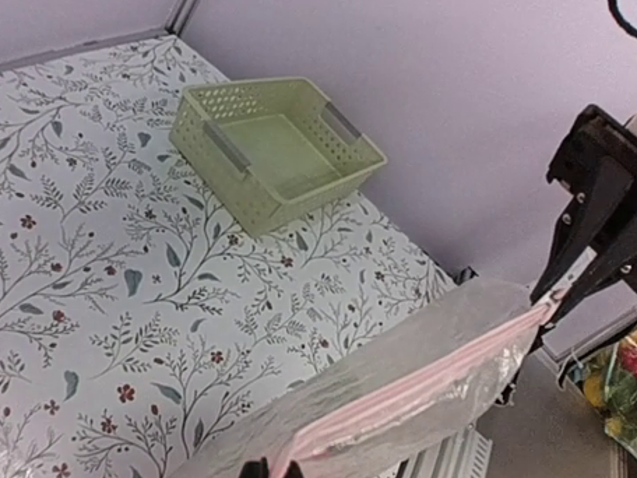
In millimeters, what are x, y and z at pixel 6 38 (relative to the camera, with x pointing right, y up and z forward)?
(-417, 276, 508)

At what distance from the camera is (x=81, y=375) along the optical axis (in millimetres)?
362

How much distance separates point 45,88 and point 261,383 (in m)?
0.468

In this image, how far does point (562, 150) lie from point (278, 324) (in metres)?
0.371

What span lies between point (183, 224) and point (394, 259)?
0.347m

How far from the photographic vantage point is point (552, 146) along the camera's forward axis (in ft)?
2.297

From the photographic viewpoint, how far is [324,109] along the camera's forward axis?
0.783m

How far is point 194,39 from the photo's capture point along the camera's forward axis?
34.25 inches

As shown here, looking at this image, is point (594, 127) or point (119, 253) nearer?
point (594, 127)

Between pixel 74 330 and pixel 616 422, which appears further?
pixel 616 422

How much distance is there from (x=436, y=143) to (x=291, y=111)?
25.8 cm

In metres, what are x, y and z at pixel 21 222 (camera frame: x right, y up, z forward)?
(-0.295, 0.016, 0.411)

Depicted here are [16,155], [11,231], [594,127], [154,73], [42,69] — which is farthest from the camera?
[154,73]

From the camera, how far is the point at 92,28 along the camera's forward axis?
664 mm

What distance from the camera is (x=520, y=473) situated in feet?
1.987

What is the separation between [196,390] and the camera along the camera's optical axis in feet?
1.378

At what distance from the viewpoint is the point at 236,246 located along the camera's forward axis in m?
0.568

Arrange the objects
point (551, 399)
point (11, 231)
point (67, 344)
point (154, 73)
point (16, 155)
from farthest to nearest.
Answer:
point (551, 399)
point (154, 73)
point (16, 155)
point (11, 231)
point (67, 344)

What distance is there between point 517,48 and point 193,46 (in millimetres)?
608

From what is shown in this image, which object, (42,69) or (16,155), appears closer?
(16,155)

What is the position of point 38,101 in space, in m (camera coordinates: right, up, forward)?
(-0.355, 0.178, 0.518)

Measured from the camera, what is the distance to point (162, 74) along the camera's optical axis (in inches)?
27.86

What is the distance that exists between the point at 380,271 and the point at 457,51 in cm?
36.7
